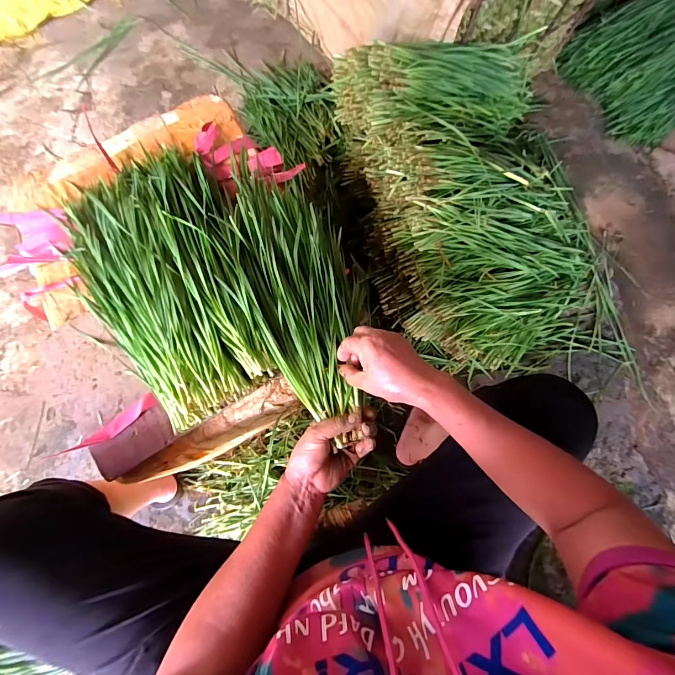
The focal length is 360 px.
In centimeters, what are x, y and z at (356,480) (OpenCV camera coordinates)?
(3.8, 29.0, 72.1)

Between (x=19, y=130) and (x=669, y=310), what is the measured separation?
5.960 feet

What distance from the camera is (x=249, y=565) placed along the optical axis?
344 mm

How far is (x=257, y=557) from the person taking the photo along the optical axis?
1.143 ft

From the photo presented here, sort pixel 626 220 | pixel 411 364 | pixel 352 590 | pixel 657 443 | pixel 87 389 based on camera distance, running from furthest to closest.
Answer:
1. pixel 626 220
2. pixel 657 443
3. pixel 87 389
4. pixel 411 364
5. pixel 352 590

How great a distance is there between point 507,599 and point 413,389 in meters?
0.182

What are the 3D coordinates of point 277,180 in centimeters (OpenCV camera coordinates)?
(-10.3, -26.8, 60.6)

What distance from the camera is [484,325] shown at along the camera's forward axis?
0.770 m

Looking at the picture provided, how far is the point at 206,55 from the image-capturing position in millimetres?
1066

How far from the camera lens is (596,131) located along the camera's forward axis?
3.419 ft

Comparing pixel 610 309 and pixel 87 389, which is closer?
pixel 87 389

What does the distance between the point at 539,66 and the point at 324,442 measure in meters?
1.259

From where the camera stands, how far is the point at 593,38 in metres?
1.017

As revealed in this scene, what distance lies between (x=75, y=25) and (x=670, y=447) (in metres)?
1.984

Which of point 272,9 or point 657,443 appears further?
point 272,9

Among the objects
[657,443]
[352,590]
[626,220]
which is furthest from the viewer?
[626,220]

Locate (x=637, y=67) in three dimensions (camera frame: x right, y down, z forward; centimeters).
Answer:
(83.2, -75.1, 98.7)

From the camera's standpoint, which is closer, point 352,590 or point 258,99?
point 352,590

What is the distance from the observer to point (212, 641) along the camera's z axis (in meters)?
0.305

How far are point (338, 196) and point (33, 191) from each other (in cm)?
59.2

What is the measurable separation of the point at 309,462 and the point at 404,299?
0.472 metres

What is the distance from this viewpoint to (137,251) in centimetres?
51.5

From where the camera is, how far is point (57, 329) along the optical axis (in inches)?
21.98
